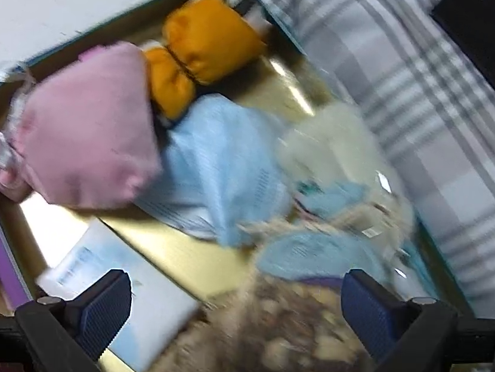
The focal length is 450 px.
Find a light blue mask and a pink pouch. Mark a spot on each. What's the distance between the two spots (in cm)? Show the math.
Light blue mask: at (220, 180), depth ≈ 22.0 cm
Pink pouch: at (84, 147), depth ≈ 20.5 cm
Difference in the image plane ≈ 6.7 cm
Depth difference = 22.0 - 20.5 = 1.5 cm
Distance = √(difference in the image plane² + depth difference²) = √(6.7² + 1.5²) = 6.9 cm
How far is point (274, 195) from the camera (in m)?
0.216
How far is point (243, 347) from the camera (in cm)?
19.1
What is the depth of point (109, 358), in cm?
22.2
